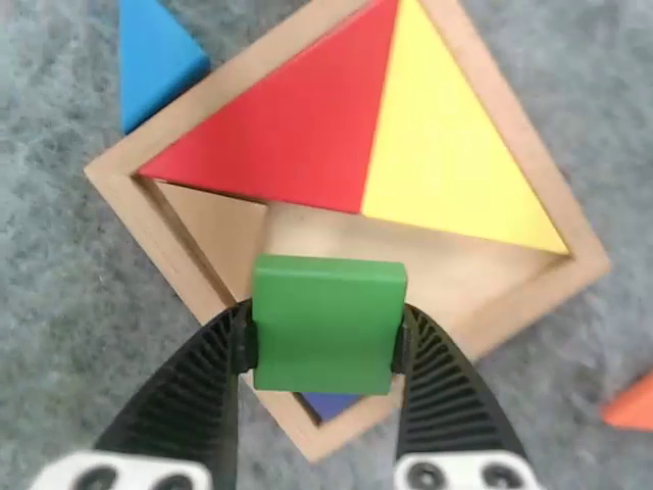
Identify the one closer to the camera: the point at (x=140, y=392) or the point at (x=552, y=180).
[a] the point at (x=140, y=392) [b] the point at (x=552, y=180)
[a] the point at (x=140, y=392)
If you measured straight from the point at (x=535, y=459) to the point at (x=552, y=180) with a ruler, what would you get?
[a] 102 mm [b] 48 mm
[a] 102 mm
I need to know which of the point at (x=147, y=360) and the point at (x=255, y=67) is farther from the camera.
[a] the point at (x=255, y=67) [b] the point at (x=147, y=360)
[b] the point at (x=147, y=360)
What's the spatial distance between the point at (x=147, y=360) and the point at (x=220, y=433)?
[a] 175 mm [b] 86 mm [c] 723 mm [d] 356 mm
[b] 86 mm
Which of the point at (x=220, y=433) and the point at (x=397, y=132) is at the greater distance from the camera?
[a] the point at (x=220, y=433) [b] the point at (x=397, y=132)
[b] the point at (x=397, y=132)
